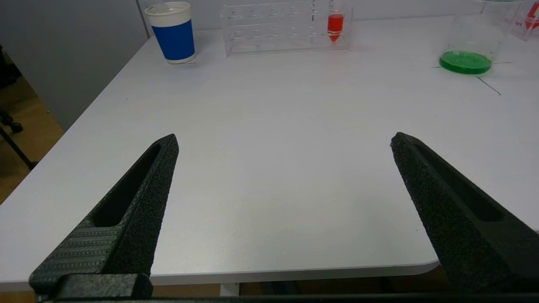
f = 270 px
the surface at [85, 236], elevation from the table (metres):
0.148
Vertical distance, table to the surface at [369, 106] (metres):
0.000
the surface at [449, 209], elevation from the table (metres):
0.137
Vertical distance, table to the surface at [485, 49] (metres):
0.030
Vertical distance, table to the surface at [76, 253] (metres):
0.149
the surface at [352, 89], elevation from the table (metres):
0.000
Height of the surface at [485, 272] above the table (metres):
0.138
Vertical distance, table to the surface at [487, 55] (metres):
0.021
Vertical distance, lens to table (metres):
0.209
